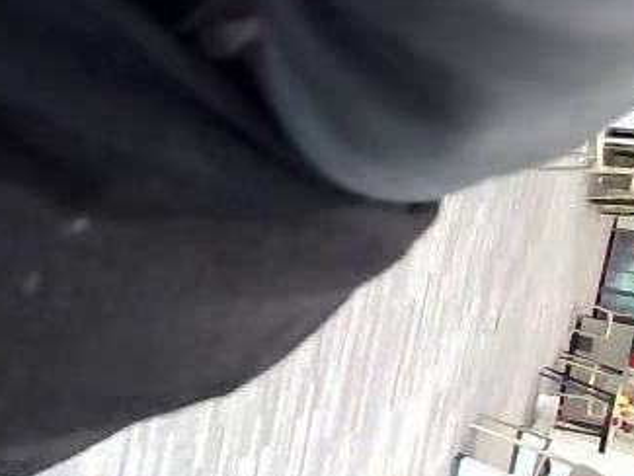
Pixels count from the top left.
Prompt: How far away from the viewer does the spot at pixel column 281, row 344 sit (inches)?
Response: 4 in

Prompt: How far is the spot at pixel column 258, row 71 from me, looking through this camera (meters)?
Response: 0.07 m

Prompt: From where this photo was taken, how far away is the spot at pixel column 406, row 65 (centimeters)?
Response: 6 cm

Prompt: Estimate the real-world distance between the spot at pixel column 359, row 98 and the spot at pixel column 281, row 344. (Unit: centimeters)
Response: 4 cm

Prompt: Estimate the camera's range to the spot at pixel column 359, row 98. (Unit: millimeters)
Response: 65 mm

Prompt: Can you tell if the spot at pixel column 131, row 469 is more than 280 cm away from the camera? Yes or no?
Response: no

